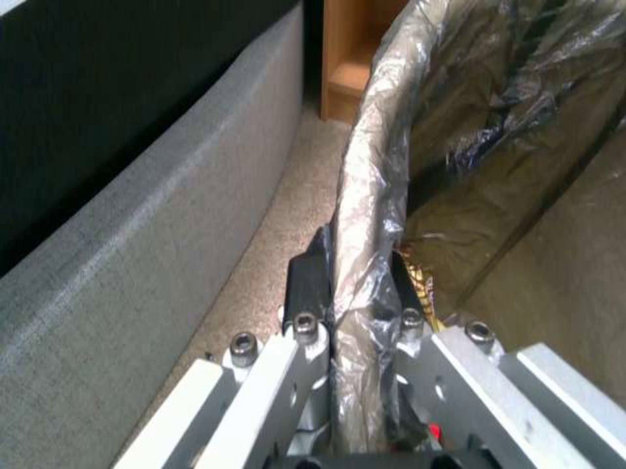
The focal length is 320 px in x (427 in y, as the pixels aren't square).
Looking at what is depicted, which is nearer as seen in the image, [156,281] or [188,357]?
[156,281]

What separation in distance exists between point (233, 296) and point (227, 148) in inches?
6.46

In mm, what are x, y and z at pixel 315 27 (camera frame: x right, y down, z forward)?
(7, -327, 666)

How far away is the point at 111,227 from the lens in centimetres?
26.6

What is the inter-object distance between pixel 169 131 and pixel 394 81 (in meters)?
0.271

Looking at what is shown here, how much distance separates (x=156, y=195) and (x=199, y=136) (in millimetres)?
73

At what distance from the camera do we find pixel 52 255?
239 millimetres

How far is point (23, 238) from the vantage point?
224 mm

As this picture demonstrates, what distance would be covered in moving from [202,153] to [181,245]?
0.252 feet

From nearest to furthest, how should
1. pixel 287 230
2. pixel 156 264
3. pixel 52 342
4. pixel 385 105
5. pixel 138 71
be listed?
pixel 385 105 → pixel 52 342 → pixel 138 71 → pixel 156 264 → pixel 287 230

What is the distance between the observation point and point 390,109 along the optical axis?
4.73 inches

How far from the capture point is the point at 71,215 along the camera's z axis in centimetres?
25.6

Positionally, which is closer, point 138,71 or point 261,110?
point 138,71

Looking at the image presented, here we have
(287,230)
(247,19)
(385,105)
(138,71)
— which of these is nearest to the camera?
(385,105)

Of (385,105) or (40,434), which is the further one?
(40,434)

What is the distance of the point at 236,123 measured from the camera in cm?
39.0

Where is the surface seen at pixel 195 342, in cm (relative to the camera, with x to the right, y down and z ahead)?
(-15.4, 10.5, 42.2)

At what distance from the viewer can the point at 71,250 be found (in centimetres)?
24.5

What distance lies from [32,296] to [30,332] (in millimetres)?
20

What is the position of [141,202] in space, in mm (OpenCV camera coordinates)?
(-153, -22, 286)

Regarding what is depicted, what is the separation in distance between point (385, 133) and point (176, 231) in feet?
0.882

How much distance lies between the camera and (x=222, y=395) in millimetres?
84

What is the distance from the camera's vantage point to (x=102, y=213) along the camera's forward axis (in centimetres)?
26.6
